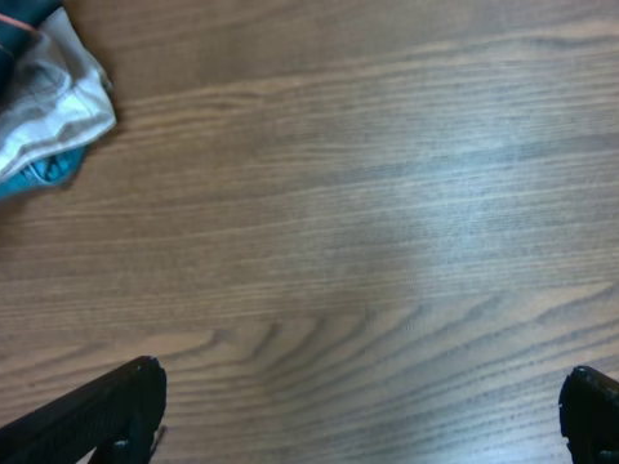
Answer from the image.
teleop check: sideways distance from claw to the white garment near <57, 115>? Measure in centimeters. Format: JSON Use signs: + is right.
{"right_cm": -18.6}
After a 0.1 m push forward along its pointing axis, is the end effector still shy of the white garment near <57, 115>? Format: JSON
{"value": true}
